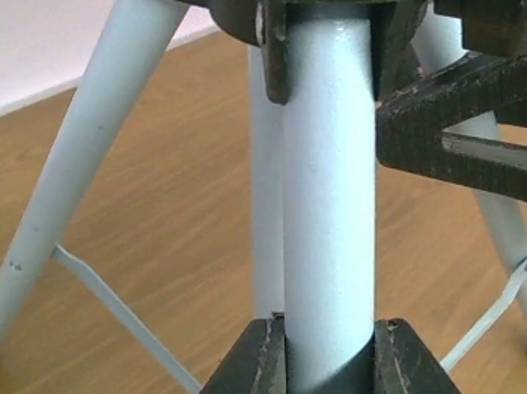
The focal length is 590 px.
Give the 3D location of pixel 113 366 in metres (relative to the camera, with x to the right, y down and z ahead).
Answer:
(-0.081, 0.092, 0.343)

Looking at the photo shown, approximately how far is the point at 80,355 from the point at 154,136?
198 mm

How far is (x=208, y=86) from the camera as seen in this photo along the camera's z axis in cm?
54.4

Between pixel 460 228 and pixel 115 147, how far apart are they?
0.271m

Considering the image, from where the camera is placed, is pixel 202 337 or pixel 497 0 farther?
pixel 202 337

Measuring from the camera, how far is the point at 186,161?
46.8cm

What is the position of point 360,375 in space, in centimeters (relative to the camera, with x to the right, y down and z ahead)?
(1.3, 2.3, 7.9)

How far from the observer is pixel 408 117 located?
0.425 ft

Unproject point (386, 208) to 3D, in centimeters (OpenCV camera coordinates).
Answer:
(9.1, 0.8, 43.1)

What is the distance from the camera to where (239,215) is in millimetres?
426

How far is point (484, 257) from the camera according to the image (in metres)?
0.396

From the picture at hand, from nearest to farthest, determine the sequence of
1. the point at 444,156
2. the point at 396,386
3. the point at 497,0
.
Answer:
the point at 396,386
the point at 497,0
the point at 444,156

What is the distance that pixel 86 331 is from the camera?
35.9cm

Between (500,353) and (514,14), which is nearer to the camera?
(514,14)

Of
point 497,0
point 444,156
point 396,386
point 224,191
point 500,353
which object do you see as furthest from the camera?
point 224,191

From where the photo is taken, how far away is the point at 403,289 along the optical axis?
1.239ft

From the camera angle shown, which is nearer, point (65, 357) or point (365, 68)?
point (365, 68)

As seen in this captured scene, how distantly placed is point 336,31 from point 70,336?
323 millimetres

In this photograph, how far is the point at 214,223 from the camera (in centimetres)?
42.0

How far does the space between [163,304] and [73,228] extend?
0.304 ft

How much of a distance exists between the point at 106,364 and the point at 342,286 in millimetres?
292

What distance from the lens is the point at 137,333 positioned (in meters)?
0.349

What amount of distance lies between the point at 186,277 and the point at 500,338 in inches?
7.77
